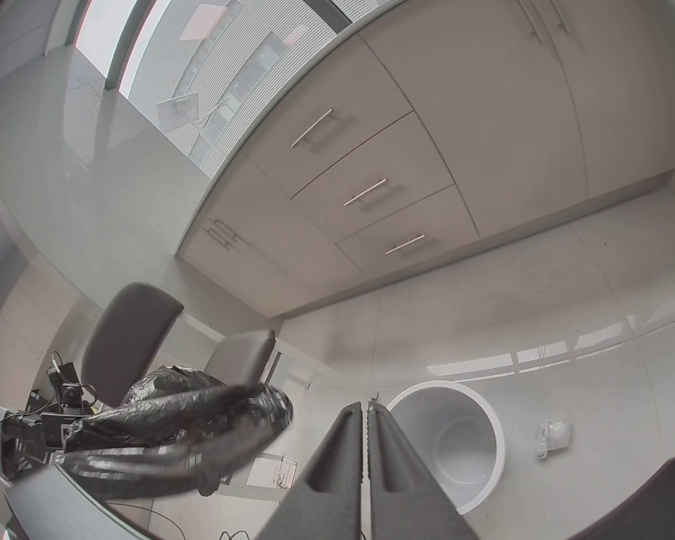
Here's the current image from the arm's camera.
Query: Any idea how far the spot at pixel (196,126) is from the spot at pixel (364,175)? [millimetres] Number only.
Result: 1130
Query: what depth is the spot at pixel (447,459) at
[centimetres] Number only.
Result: 40.1
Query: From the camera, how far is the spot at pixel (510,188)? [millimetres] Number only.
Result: 500
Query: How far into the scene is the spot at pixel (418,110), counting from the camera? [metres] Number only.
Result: 0.444
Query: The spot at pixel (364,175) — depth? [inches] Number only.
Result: 23.8
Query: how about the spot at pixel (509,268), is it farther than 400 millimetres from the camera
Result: yes
